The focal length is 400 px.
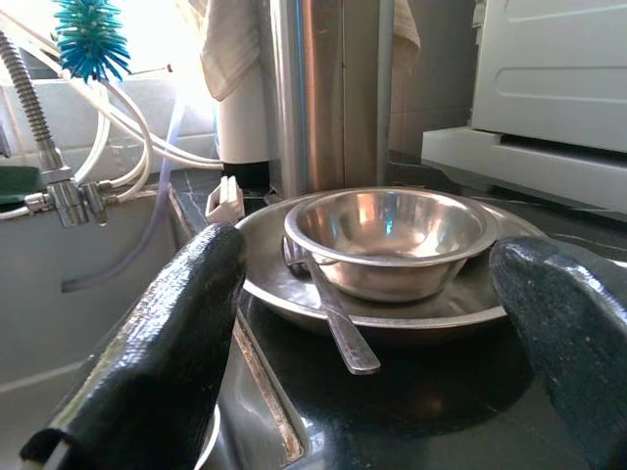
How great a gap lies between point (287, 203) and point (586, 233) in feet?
0.773

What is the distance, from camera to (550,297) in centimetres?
7.7

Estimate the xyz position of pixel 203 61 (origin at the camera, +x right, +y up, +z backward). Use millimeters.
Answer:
(-99, 156, -361)

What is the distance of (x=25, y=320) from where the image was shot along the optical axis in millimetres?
447

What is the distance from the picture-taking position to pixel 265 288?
21.9 cm

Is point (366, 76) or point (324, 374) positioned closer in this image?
point (324, 374)

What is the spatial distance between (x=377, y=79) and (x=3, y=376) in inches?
20.77

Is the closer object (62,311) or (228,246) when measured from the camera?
(228,246)

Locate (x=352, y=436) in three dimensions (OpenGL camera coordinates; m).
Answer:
(0.015, -0.075, -0.142)

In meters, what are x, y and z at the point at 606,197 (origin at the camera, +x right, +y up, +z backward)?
(0.282, 0.031, -0.367)

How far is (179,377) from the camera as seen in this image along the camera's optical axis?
6.2cm

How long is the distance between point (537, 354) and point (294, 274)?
17.1 cm

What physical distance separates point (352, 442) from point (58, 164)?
0.312 metres

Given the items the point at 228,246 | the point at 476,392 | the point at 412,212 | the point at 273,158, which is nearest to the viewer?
the point at 228,246

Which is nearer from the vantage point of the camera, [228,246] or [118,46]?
[228,246]

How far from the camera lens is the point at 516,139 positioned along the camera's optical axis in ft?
1.513

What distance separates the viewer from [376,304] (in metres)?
0.208

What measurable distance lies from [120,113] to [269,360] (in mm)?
340

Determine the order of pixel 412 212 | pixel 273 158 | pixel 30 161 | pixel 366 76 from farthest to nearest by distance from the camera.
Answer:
pixel 30 161 → pixel 273 158 → pixel 366 76 → pixel 412 212

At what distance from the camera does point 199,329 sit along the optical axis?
0.220 ft

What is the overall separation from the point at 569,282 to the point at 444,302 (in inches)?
5.52

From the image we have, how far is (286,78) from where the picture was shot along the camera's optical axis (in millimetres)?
315

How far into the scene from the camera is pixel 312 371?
17.2cm
